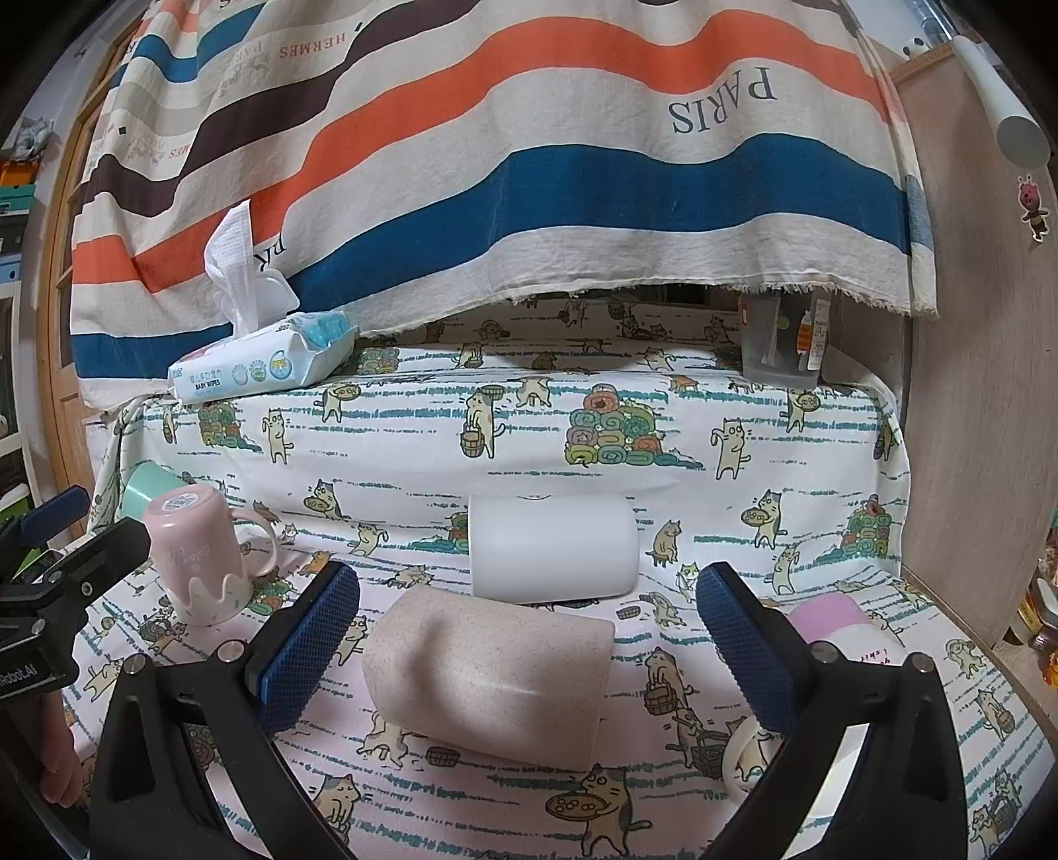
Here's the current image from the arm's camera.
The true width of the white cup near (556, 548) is 7.2 cm.
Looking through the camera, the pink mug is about 21.2 cm away.
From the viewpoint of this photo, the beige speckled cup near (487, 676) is 14.2 cm away.
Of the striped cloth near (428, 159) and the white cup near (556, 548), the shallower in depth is the white cup.
